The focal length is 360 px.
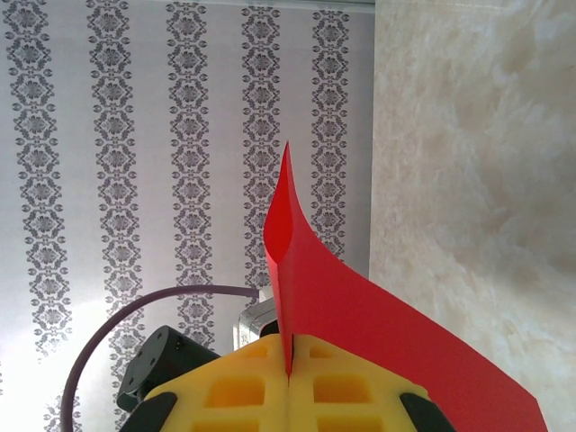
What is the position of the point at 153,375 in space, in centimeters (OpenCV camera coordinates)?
(-10.0, 11.5, 26.0)

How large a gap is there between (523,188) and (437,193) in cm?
13.6

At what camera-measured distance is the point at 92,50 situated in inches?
24.37

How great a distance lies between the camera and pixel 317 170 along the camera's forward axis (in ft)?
2.297

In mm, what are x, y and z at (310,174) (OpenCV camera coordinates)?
(43, -90, 700)

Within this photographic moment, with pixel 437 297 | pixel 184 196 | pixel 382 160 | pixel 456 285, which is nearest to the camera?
pixel 456 285

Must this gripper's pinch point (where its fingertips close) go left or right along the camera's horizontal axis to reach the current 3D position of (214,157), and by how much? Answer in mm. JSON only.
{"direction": "left", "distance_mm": 140}

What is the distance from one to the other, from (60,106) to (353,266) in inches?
24.67

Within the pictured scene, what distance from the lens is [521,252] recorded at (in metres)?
0.299

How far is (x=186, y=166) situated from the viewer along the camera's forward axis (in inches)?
26.33

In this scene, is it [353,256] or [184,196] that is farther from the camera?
[353,256]

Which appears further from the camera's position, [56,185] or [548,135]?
[56,185]

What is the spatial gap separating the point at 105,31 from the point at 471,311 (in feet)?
2.341

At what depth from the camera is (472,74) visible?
35.8 cm

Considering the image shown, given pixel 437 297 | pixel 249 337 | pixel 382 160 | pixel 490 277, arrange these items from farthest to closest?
pixel 382 160
pixel 437 297
pixel 490 277
pixel 249 337

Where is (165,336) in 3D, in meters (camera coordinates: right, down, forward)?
(-0.099, 0.093, 0.283)

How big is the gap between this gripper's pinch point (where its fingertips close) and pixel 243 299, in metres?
0.641

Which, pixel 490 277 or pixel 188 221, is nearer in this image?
pixel 490 277

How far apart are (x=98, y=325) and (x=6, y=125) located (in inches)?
15.65

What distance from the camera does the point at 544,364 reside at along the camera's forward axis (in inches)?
10.89

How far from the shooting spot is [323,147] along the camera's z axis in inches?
27.38

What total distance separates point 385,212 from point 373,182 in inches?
3.00

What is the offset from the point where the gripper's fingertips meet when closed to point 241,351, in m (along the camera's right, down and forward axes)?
(-0.011, -0.005, -0.013)

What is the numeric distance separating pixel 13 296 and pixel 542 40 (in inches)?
33.69

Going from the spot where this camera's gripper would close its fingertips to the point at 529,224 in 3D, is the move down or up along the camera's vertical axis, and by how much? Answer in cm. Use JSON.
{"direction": "up", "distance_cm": 3.1}

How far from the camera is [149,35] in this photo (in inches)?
24.74

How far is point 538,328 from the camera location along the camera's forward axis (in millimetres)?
282
